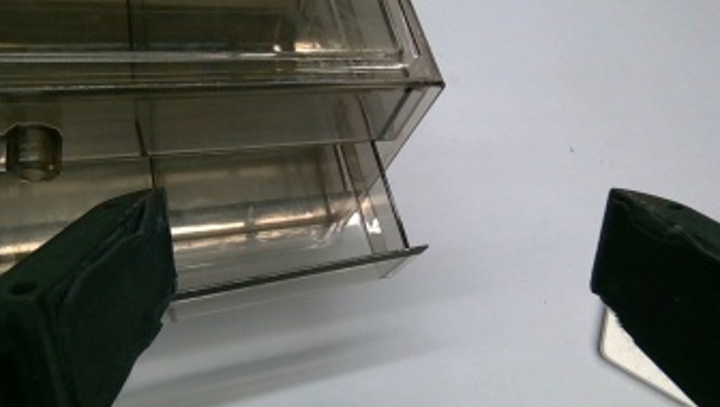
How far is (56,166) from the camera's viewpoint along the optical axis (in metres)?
0.108

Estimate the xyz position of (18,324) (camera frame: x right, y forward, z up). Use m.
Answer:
(-0.043, 0.057, -0.015)

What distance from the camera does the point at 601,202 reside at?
10.62 inches

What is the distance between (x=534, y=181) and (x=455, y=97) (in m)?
0.065

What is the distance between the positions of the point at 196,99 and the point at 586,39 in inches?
12.09

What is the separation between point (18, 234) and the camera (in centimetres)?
17.0

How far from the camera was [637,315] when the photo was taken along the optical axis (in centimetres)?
8.7

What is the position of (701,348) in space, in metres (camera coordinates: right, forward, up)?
(0.055, 0.074, -0.023)

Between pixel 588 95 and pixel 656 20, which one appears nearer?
pixel 588 95

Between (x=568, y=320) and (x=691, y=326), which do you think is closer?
(x=691, y=326)

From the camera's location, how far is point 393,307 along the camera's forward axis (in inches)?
8.18

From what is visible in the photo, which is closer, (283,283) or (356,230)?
(283,283)

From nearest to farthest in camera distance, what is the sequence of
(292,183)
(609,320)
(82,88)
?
(82,88), (292,183), (609,320)

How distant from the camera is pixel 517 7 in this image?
0.320 meters

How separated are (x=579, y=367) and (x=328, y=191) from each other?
146 mm

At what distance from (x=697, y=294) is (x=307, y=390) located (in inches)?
5.72

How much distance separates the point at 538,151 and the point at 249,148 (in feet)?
0.625

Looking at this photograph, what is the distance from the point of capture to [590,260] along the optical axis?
0.822ft

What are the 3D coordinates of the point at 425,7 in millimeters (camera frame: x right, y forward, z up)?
(41, 292, 123)

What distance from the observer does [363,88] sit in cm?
12.4

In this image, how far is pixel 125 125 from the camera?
11.5cm

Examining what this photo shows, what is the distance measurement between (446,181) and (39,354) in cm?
20.6

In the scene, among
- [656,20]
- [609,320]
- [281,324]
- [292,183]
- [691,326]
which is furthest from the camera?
[656,20]
